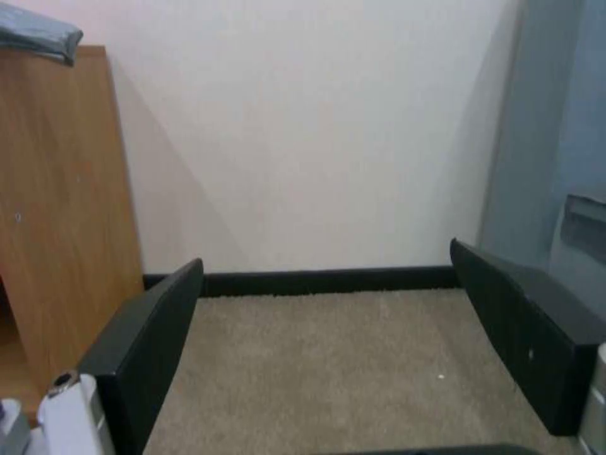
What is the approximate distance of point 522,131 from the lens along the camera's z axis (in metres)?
0.615

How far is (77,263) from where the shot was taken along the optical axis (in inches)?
19.90

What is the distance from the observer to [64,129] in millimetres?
477

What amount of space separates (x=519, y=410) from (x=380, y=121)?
503 mm

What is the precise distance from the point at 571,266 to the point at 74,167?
2.648 ft

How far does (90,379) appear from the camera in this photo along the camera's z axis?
7.0cm

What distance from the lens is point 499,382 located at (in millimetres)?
608

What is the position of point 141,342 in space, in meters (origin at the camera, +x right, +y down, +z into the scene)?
(-0.044, 0.023, 0.082)

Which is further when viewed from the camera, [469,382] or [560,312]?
[469,382]

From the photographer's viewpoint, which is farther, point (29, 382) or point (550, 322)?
point (29, 382)

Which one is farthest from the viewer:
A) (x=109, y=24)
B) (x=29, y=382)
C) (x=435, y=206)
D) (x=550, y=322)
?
(x=435, y=206)

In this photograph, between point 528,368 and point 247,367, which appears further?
point 247,367

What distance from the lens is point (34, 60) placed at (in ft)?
1.386

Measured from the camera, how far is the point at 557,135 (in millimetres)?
531

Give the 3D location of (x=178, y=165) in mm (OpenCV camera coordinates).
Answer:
(-279, -108, 684)

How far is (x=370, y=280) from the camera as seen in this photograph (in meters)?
0.803

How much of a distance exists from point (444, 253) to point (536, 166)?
0.268 m

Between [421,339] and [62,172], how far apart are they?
0.722 m

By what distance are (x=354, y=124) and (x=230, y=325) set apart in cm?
44.6

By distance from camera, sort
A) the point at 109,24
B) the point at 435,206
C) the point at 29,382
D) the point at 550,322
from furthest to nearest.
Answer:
the point at 435,206 > the point at 109,24 > the point at 29,382 > the point at 550,322

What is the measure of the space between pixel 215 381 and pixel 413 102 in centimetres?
60.5

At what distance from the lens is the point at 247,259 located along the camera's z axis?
767 mm

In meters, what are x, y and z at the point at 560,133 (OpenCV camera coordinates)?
(0.444, -0.127, 0.525)
